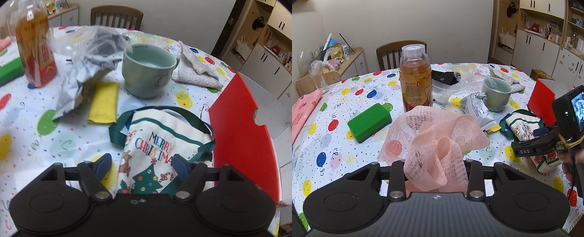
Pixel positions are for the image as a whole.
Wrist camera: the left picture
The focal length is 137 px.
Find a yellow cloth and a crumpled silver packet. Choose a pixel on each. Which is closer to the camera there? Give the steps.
Yellow cloth: pixel (104, 102), depth ≈ 20.1 cm
Crumpled silver packet: pixel (82, 82), depth ≈ 15.0 cm
Compare the depths: 15.0 < 20.1
Closer to the camera: crumpled silver packet
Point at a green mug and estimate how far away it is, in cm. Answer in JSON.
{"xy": [148, 69], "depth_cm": 18.0}
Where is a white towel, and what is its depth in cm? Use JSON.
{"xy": [195, 73], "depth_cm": 31.1}
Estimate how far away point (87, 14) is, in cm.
82.2
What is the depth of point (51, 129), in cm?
17.0
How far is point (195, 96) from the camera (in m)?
0.28
